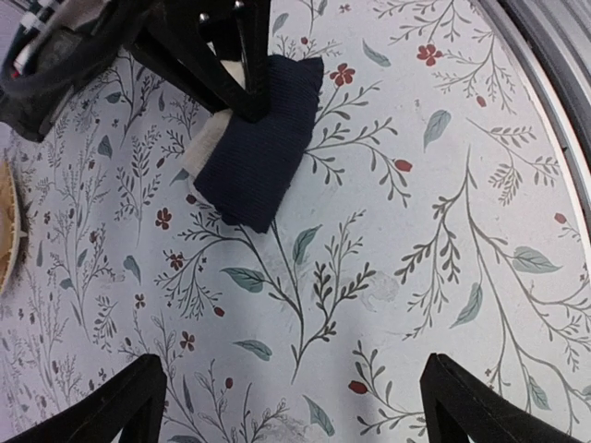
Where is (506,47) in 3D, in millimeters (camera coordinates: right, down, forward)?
(151, -120, 165)

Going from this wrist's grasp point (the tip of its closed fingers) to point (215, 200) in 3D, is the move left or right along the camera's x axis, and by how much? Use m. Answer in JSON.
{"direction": "left", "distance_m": 0.043}

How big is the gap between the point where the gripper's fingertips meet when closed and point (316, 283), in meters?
0.09

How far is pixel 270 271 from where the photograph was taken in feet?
0.63

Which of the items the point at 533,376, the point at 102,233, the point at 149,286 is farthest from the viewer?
the point at 102,233

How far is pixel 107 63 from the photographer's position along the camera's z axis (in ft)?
0.98

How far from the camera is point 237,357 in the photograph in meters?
0.19

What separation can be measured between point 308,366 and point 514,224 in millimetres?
146

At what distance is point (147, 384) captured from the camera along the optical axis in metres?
0.08

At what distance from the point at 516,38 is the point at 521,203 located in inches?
5.13

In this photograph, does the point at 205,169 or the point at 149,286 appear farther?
the point at 149,286

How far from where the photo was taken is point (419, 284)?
0.16 m

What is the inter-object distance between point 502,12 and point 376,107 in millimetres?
141

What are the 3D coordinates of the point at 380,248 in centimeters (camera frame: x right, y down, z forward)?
(5.0, 1.8, 17.3)

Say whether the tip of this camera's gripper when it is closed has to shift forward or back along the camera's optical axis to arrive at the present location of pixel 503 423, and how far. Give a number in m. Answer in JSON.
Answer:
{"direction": "back", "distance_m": 0.044}

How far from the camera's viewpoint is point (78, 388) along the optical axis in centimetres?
23.5

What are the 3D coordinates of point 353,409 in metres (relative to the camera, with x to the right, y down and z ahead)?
(0.035, 0.113, 0.160)

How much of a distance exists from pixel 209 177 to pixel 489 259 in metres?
0.16

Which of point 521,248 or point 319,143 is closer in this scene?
point 521,248

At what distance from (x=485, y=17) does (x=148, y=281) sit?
329 mm

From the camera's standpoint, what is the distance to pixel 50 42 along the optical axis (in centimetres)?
8.8

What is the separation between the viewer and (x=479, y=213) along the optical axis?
15.8 cm

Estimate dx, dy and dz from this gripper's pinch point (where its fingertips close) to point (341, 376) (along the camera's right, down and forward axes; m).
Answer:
(0.028, 0.041, 0.073)

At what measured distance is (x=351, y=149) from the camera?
0.622ft

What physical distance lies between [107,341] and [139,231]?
0.10 m

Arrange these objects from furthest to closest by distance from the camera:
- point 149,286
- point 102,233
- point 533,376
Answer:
point 102,233 > point 149,286 > point 533,376
